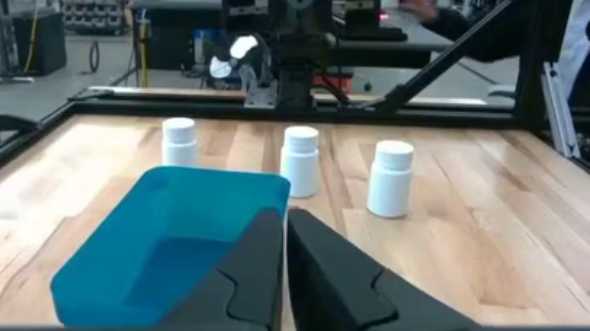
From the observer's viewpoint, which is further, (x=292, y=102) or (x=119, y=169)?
(x=292, y=102)

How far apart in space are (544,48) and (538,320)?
0.500 metres

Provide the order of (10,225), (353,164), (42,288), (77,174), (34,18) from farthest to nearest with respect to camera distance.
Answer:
(34,18), (353,164), (77,174), (10,225), (42,288)

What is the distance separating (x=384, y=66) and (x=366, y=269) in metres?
1.024

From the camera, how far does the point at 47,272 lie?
0.374 m

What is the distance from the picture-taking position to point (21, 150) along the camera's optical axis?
57.9cm

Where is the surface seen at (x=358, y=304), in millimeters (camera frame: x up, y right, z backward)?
(-19, 8, -65)

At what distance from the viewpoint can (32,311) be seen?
0.332 m

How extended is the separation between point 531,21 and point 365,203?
0.429m

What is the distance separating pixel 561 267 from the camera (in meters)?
0.442

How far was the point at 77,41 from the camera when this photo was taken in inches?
171.71

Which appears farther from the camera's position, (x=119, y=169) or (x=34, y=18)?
(x=34, y=18)

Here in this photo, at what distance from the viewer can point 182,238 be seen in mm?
415

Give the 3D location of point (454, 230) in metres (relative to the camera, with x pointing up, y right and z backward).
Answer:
(-0.064, 0.156, -0.490)

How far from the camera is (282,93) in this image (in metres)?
0.763

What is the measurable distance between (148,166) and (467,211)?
368 mm

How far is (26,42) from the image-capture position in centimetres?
339.6
